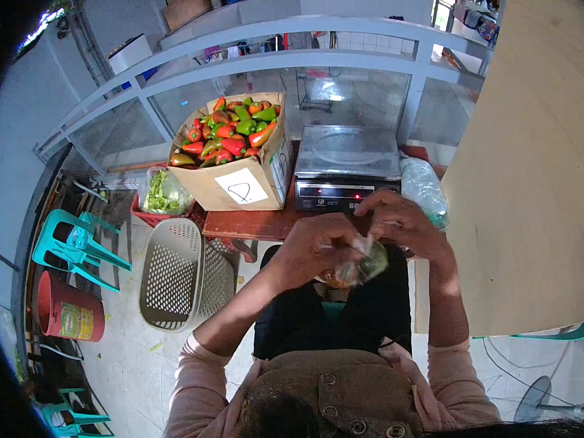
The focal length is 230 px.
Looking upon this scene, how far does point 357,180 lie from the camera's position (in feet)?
2.206

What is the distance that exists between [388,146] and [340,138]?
0.167 m

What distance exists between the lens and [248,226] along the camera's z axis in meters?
0.768

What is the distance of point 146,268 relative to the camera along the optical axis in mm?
805

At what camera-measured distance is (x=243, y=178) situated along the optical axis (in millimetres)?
605

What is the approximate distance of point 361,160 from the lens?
675 mm

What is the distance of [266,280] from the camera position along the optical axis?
272 millimetres

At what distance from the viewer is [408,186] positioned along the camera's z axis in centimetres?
67.9

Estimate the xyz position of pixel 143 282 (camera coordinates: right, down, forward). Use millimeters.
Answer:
(-637, 266, 775)

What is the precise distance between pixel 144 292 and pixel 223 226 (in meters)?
0.478

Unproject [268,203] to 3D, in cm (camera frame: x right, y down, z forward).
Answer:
(-7.6, -4.9, 72.2)

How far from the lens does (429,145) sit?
1.197 metres

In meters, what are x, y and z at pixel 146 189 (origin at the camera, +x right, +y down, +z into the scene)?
(-0.872, -0.165, 1.128)

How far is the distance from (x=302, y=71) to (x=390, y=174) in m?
3.260

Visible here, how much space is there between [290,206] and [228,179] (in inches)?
10.07

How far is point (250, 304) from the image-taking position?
28.4 centimetres

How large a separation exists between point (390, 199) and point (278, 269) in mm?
173
